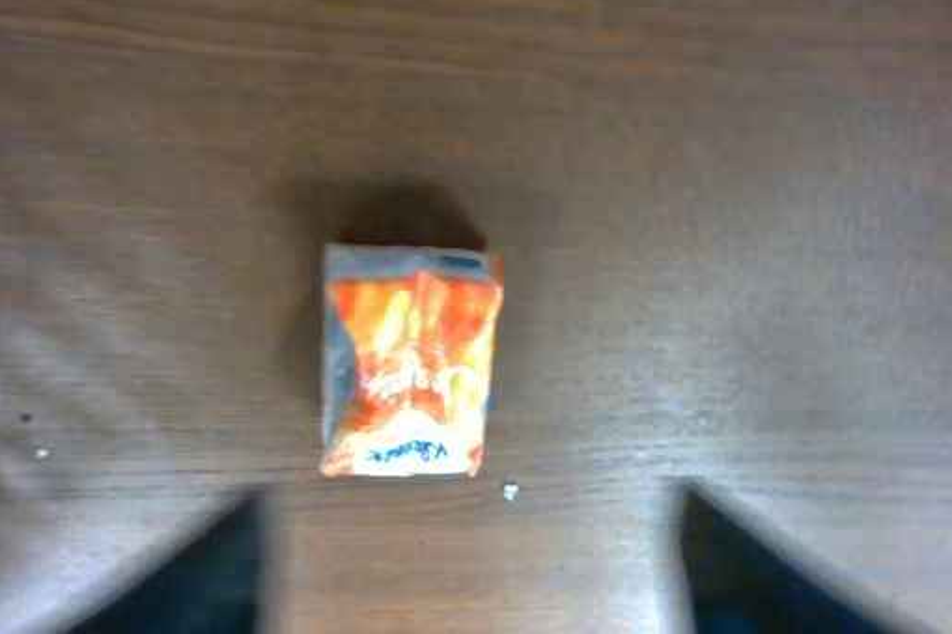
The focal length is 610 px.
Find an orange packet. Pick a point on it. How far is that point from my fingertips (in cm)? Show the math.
Where the fingertips would meet: at (470, 514), depth: about 9.5 cm
Orange packet: at (413, 297), depth: about 16.8 cm
Ahead = object depth - fingertip depth = 16.8 - 9.5 = 7.3 cm
Right of the fingertips: about -1.6 cm
Down from the fingertips: about -3.4 cm
Straight-line distance = sqrt(ahead^2 + right^2 + down^2) = sqrt(7.3^2 + (-1.6)^2 + (-3.4)^2) = 8.2 cm
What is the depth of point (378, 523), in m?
0.245
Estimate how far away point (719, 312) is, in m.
0.211
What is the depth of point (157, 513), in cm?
23.4
